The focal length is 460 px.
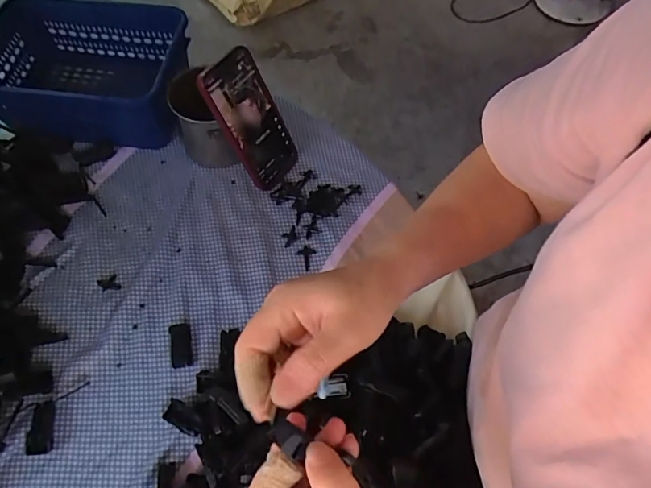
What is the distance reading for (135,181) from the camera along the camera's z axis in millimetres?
598

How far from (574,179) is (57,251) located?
537 mm

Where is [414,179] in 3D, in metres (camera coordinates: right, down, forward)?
(0.310, -0.223, 1.608)

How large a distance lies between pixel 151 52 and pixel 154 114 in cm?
17.5

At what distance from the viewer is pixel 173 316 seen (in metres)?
0.505

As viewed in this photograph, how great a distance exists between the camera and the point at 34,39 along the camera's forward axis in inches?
26.53

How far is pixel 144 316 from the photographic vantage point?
0.504m

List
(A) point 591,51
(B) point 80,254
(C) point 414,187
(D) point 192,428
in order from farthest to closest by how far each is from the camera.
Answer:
1. (C) point 414,187
2. (B) point 80,254
3. (D) point 192,428
4. (A) point 591,51

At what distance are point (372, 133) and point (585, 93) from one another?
145.3 cm

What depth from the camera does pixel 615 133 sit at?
0.225m

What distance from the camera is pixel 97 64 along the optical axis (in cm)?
69.2

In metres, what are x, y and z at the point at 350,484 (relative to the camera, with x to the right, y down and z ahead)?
(0.012, 0.114, 0.218)

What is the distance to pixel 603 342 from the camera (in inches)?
7.98

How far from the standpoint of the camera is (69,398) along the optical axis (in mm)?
462

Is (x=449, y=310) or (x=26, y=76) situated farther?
(x=26, y=76)

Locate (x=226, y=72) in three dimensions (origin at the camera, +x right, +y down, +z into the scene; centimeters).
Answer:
(-10.8, -18.9, 50.6)

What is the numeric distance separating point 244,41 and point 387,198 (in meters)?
1.752

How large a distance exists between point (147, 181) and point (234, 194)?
115 millimetres

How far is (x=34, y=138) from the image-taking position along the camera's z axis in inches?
24.52

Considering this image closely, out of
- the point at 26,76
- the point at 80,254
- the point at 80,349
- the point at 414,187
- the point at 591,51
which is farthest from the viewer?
the point at 414,187

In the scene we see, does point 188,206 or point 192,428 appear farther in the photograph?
point 188,206

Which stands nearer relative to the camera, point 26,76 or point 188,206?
point 188,206

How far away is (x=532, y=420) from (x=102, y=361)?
0.420 m
